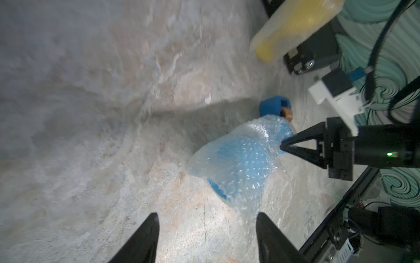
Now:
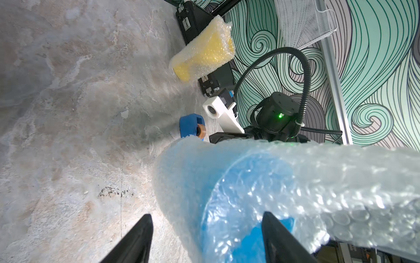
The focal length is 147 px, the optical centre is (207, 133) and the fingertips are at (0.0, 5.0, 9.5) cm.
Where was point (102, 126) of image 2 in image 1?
[191, 111]
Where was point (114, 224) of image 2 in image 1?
[199, 195]
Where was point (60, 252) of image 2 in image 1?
[164, 205]
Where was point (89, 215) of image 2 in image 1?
[181, 183]
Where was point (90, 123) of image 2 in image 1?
[182, 108]
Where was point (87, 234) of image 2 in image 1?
[180, 197]
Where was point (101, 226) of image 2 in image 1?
[189, 194]
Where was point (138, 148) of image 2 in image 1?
[218, 132]
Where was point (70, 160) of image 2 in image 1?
[170, 137]
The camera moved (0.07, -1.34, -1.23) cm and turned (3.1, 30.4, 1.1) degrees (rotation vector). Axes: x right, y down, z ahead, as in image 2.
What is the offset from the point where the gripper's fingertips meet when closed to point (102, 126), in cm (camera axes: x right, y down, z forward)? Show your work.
Same point in image 1: (191, 111)
Lens distortion: small, but non-square pixels can throw off triangulation
Depth by eye ≈ 26.2 cm
Right of the camera = (x - centre x) · depth / focal length = (102 - 207) · 26.2 / 147 = -18.7 cm
Down from the camera = (y - centre y) · depth / focal length = (126 - 133) · 26.2 / 147 = -1.2 cm
Offset = (right, down, depth) - fingertips = (-18.7, -1.2, 26.2) - (0.0, 5.0, 9.5) = (-18.7, -6.2, 16.7) cm
Is that point where the fingertips would close? no
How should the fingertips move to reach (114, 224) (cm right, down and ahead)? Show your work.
Same point in image 1: (199, 195)
Lens distortion: small
Corrected for the turn = (199, 195) rotated by (-3.1, -30.4, -1.1) degrees = (110, 219)
Parallax in y = 219 - 224 = -5 px, too small to triangulate
Depth by eye ≈ 24.6 cm
Right of the camera ≈ -15.5 cm
Down from the camera ≈ 14.2 cm
Offset = (right, down, depth) - fingertips = (-15.5, 14.2, 24.6) - (0.0, 5.0, 9.5) = (-15.5, 9.2, 15.1) cm
Is that point where the fingertips would close? no
